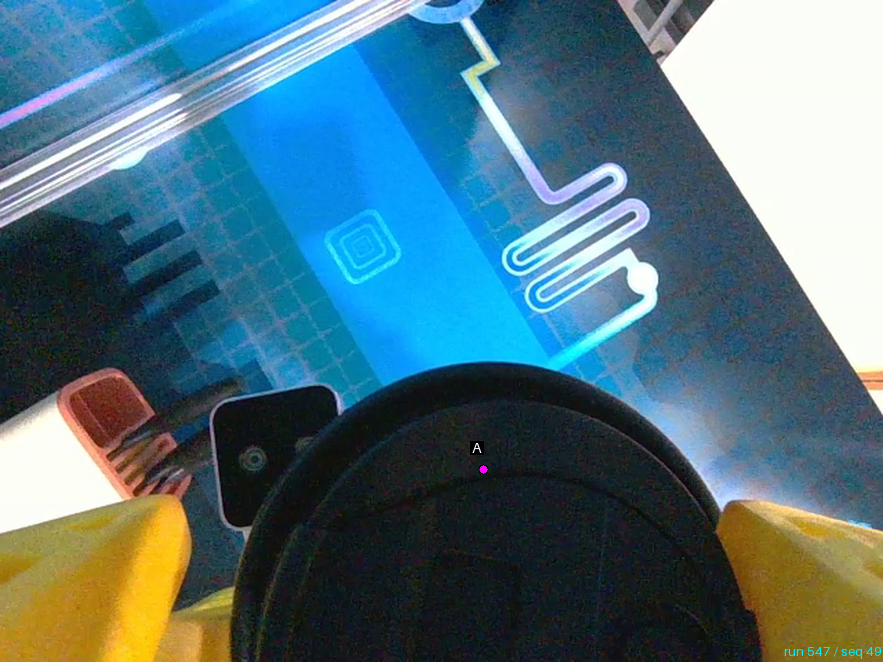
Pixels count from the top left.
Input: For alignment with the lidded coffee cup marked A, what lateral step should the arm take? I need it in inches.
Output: 0.2 inches right
